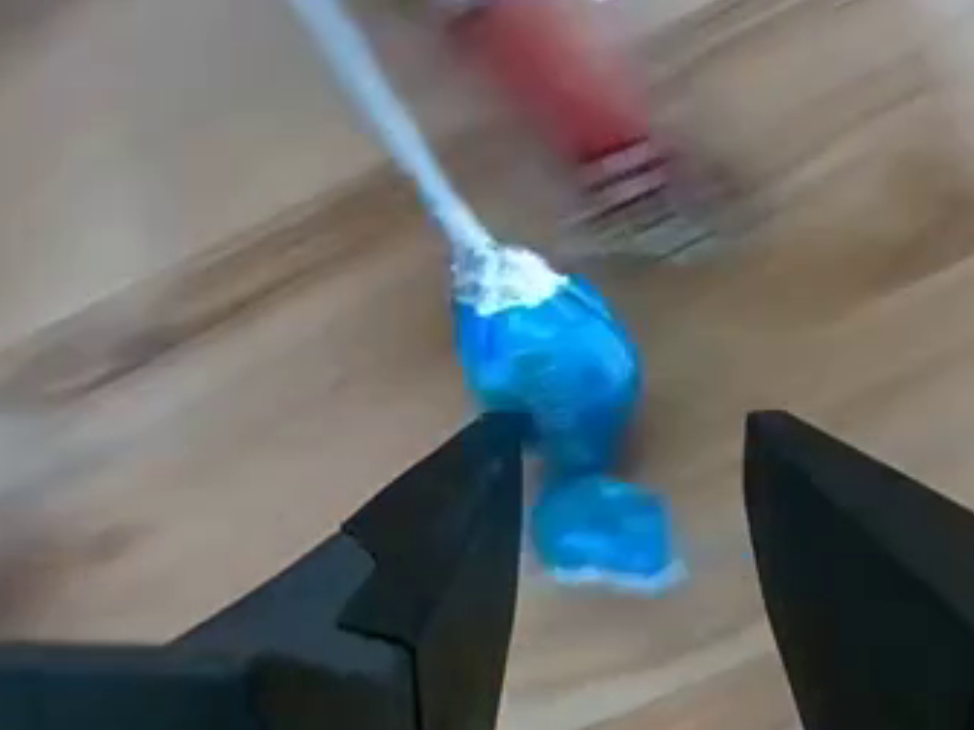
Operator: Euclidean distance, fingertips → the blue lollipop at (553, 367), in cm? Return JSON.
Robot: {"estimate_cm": 1.5}
